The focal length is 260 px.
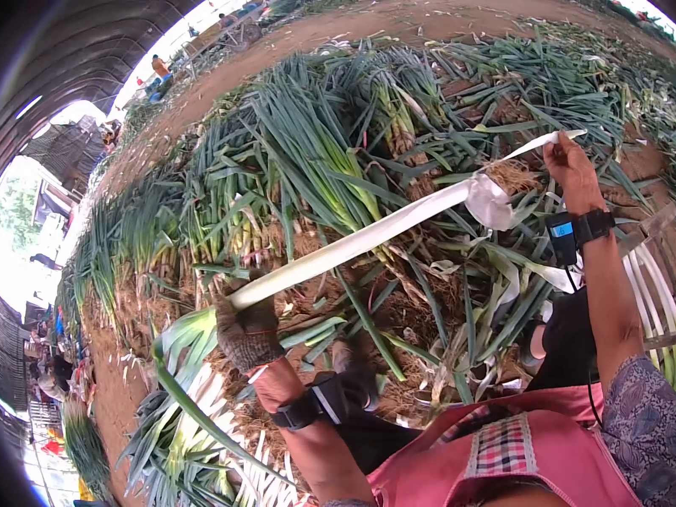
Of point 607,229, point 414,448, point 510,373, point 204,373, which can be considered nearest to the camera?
point 607,229

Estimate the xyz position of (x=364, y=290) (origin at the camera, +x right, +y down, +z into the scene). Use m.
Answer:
(0.081, 0.114, 0.799)

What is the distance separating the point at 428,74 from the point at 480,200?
121.3 centimetres

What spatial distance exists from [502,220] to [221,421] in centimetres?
106.6

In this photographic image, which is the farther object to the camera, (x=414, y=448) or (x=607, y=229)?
(x=414, y=448)

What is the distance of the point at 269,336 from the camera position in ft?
0.933

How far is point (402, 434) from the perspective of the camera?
32.8cm

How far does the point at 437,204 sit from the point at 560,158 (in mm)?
243

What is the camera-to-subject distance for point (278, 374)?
0.271m

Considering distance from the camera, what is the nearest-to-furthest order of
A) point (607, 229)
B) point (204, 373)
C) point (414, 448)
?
point (607, 229)
point (414, 448)
point (204, 373)

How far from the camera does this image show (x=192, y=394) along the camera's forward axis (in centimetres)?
77.0

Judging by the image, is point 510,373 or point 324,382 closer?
point 324,382

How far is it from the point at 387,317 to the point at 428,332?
13.4 centimetres

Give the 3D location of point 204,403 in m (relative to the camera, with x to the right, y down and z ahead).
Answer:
(-0.518, 0.547, 0.760)

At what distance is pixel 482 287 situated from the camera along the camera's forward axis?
2.124ft

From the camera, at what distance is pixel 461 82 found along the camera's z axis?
1027 millimetres

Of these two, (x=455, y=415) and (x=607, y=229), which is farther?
(x=455, y=415)

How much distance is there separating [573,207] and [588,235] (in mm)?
42

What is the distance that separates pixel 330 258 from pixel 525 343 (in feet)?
2.041

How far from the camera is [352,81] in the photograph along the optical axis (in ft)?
3.578

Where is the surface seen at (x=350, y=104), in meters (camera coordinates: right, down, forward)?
(0.040, -0.685, 1.056)

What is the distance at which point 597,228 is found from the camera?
0.647 feet

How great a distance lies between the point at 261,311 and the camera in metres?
0.310
